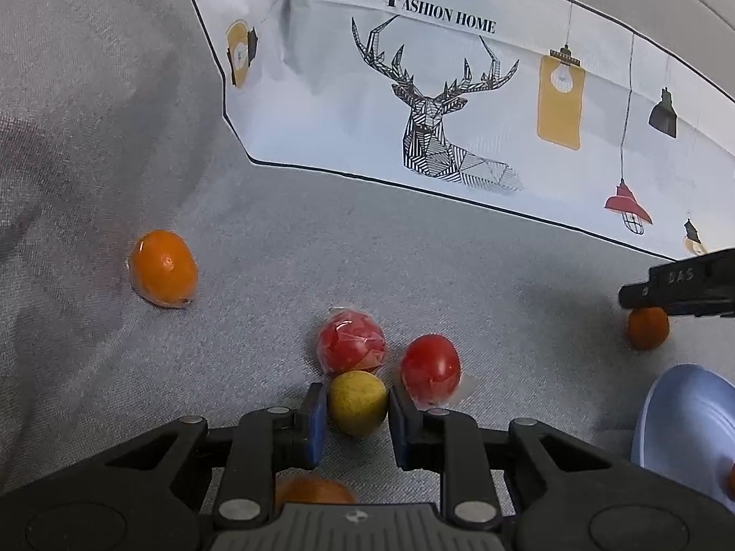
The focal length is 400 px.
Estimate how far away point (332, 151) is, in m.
0.34
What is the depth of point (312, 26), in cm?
35.4
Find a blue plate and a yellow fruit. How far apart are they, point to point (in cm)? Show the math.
Blue plate: at (690, 424), depth ≈ 19.8 cm
Yellow fruit: at (358, 394), depth ≈ 14.8 cm
Offset across the image ≈ 23.7 cm
Depth offset = 19.8 - 14.8 = 5.0 cm
Total distance = √(offset across the image² + depth offset²) = √(23.7² + 5.0²) = 24.2 cm
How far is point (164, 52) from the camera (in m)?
0.18
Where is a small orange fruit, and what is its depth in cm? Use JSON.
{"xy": [163, 270], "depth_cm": 18.9}
